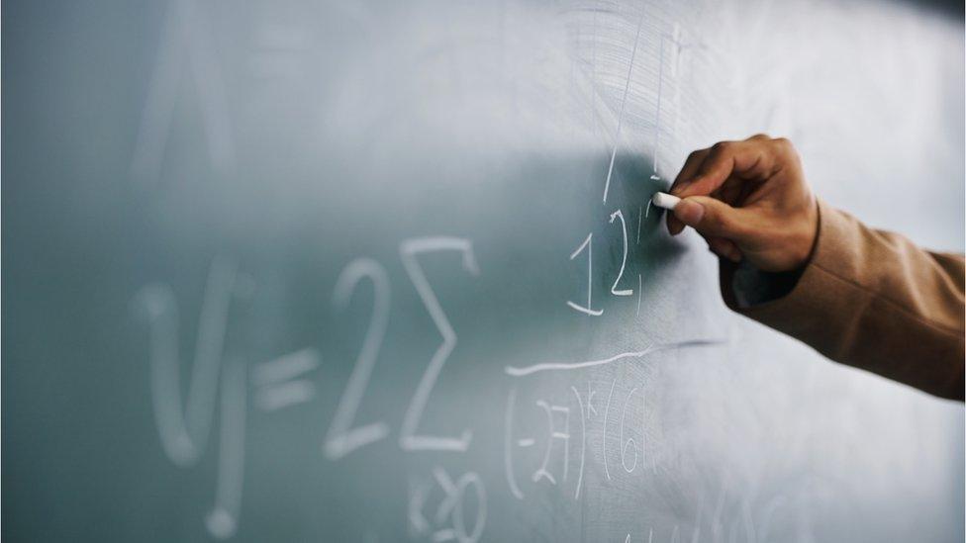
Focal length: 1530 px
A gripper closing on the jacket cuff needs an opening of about 0.12 m.
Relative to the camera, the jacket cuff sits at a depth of 1.47 m.
